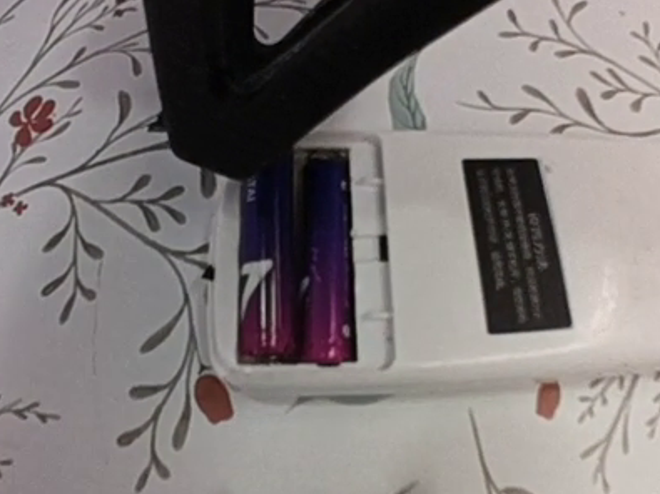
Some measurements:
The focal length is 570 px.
**Question:** What distance separates the spot at pixel (403, 289) from the camera?
1) 0.103 m
2) 0.051 m
3) 0.073 m
**Answer:** 1)

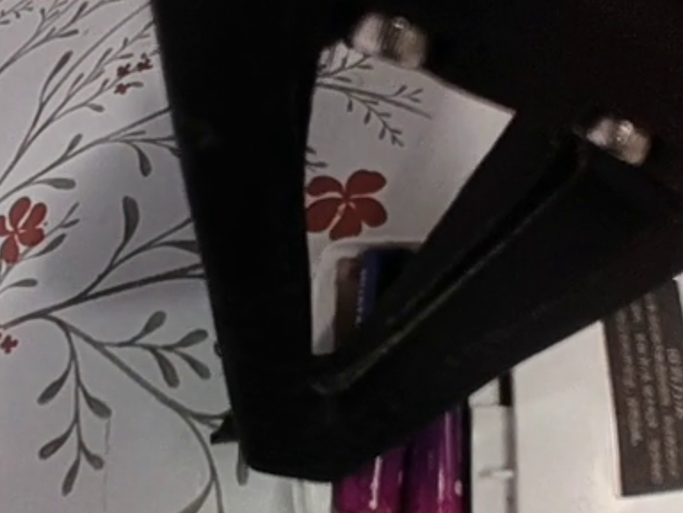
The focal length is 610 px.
**Question:** What distance separates the spot at pixel (650, 346) from the camera?
1) 0.146 m
2) 0.092 m
3) 0.232 m
4) 0.369 m
**Answer:** 2)

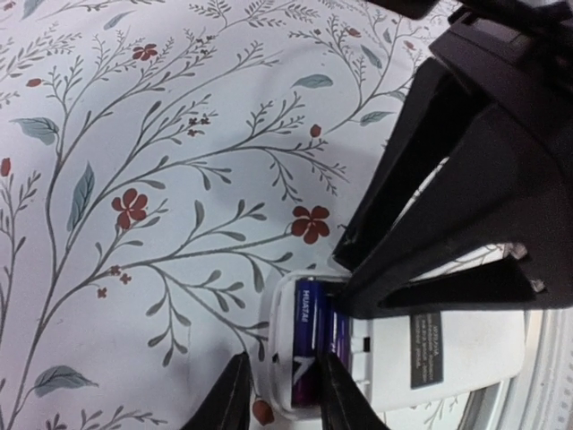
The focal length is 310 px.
**Question:** What distance separates the spot at pixel (322, 412) from the camera?
1) 0.083 m
2) 0.151 m
**Answer:** 1)

